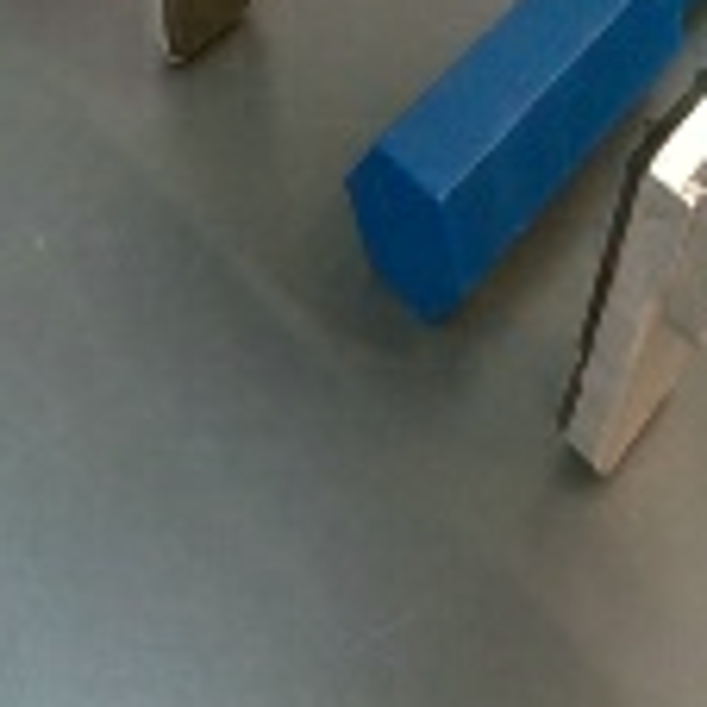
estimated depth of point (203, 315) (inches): 5.7
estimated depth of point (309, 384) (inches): 5.5
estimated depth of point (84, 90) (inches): 6.5
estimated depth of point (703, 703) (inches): 4.7
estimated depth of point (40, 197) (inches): 6.0
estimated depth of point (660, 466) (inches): 5.3
